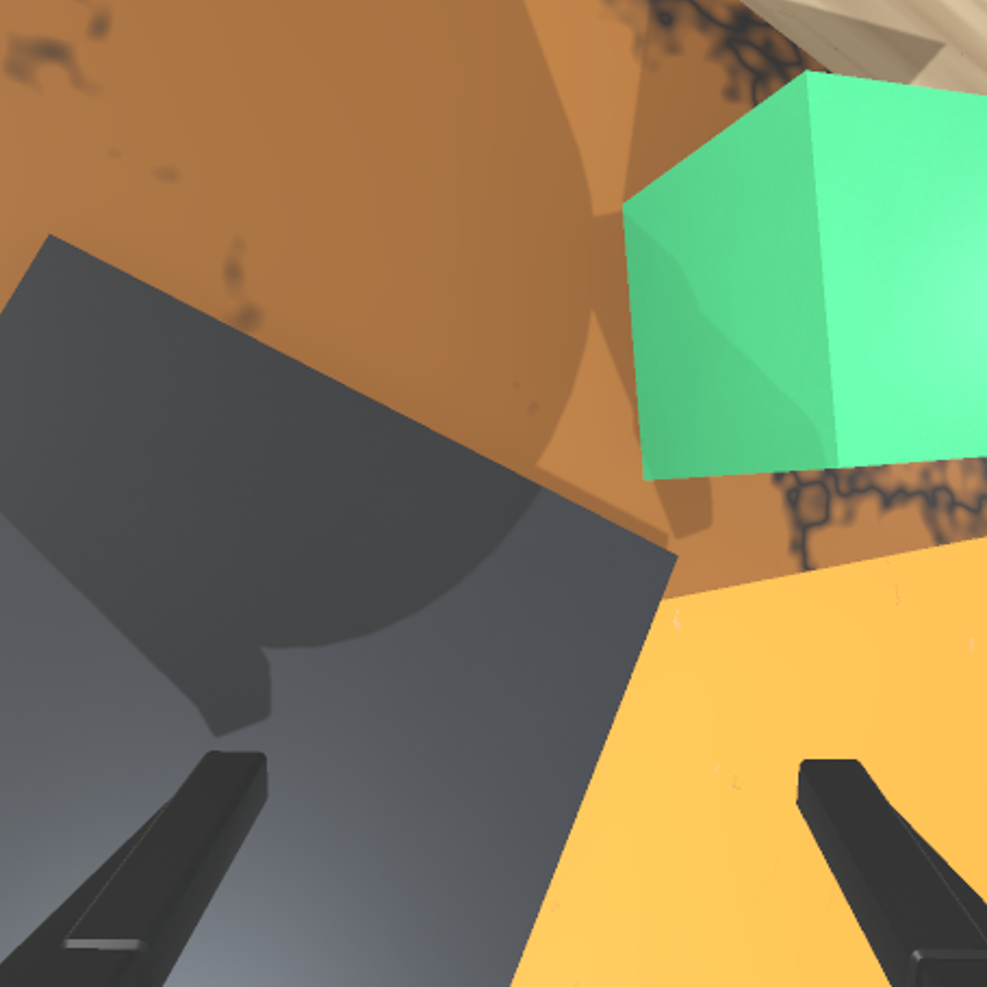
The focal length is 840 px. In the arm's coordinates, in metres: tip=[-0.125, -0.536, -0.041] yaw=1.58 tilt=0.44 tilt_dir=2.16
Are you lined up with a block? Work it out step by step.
Block: at (866, 285)
Where the gripper would land: (478, 734)
Error right in the image ≈ 0.036 m
Error up in the image ≈ 0.063 m
Image right, in the arm's axes = (cos(yaw), sin(yaw)) = (cos(1.58), sin(1.58)) = (-0.009, 1.000)
Image up, in the arm's axes = (-sin(yaw), cos(yaw)) = (-1.000, -0.009)
Move = error right · image right + error up · image up = 0.036 · (-0.009, 1.000) + 0.063 · (-1.000, -0.009) = (-0.063, 0.035) m
Target = tip + move = (-0.125, -0.536) + (-0.063, 0.035) = (-0.188, -0.501) m
Length of the move = √((-0.063)² + 0.035²) = 0.072 m
Lined up (within 0.02 m)? 0.072 ≥ 0.02, so no
